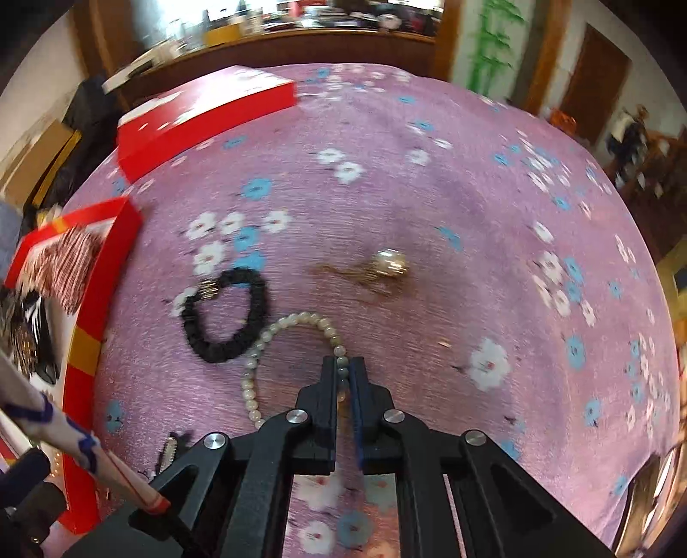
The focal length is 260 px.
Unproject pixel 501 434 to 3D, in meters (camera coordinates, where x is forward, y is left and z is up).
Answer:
(0.107, -0.087, -0.074)

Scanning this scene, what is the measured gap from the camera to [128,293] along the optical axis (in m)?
0.148

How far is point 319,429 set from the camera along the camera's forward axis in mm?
78

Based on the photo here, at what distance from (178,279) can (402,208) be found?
16.3 cm

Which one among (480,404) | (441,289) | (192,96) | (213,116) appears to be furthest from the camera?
(192,96)

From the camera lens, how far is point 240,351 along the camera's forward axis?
129 mm

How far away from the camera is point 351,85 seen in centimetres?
30.6

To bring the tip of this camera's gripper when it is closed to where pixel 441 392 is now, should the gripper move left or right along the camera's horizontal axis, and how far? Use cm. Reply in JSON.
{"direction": "right", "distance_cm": 5.1}

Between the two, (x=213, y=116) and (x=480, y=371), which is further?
(x=213, y=116)

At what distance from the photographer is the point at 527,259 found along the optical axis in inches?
6.28

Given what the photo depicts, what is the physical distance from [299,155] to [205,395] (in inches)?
8.05

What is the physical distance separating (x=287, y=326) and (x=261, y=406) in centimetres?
4.5

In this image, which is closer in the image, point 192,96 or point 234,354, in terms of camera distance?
point 234,354

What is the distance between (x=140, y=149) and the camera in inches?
7.48

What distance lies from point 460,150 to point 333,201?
161 mm

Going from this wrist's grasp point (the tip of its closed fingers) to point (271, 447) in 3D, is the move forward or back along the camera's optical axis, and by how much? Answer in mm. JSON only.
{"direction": "back", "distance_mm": 65}

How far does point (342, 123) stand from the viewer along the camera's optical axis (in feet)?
0.794

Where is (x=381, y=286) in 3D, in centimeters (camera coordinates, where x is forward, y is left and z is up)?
(14.9, -2.4, 0.5)

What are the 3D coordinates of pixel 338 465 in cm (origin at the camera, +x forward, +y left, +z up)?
(10.4, 0.0, -7.9)

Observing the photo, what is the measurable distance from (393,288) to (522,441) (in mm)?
119

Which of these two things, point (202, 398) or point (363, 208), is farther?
point (363, 208)

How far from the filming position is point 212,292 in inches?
5.79

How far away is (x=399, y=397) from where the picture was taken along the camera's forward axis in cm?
12.0

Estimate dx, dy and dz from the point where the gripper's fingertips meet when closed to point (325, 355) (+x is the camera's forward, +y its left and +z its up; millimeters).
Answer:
(1, 8, 7)

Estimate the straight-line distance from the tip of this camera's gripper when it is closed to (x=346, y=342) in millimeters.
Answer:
14

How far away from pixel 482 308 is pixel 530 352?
1.71 inches

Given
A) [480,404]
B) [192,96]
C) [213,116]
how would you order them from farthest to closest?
1. [192,96]
2. [213,116]
3. [480,404]
